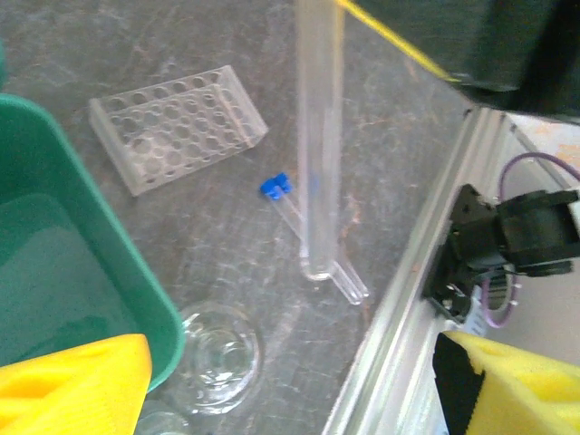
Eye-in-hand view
**Poking the perforated rack at (166, 130) so it moves away from the image's vertical centre line: left or right side?**
right

**If someone blew on the perforated rack at (166, 130) from the side facing away from the middle of the photo, which way would it drift in the image, right or left?**
right

